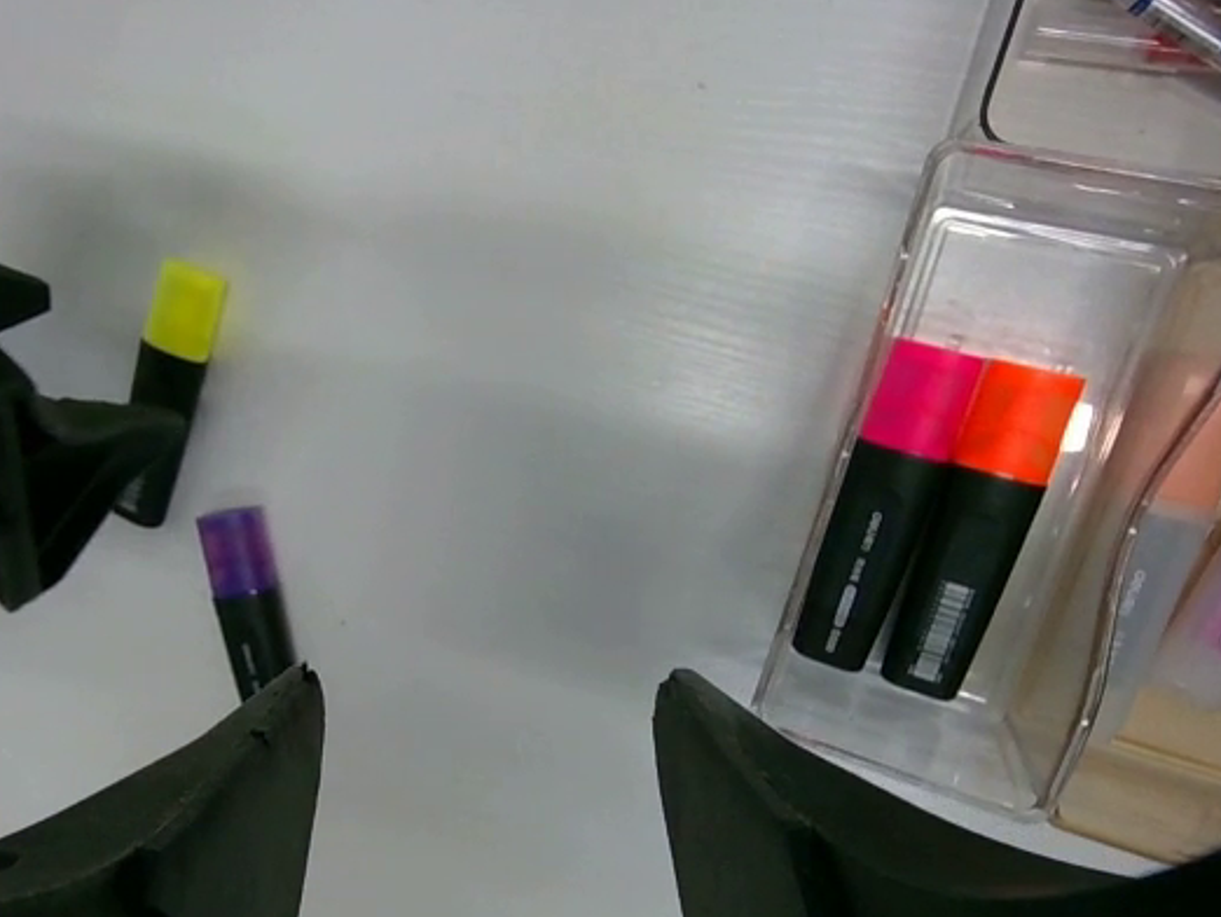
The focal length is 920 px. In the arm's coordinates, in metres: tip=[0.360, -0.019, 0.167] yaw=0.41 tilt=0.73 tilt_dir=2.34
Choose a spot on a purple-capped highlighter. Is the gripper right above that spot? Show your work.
Purple-capped highlighter: at (237, 541)
Going straight down, the gripper lands at: (652, 524)
Gap right in the image ≈ -0.159 m
Gap up in the image ≈ -0.010 m
Image right, in the arm's axes = (cos(yaw), sin(yaw)) = (cos(0.41), sin(0.41)) = (0.917, 0.399)
Image up, in the arm's axes = (-sin(yaw), cos(yaw)) = (-0.399, 0.917)
Move = gap right × image right + gap up × image up = -0.159 × (0.917, 0.399) + (-0.010) × (-0.399, 0.917) = (-0.142, -0.073) m
New position = tip + move = (0.360, -0.019) + (-0.142, -0.073) = (0.218, -0.092) m
Distance to move = √((-0.142)² + (-0.073)²) = 0.160 m
Lined up (within 0.02 m)? 0.160 ≥ 0.02, so no
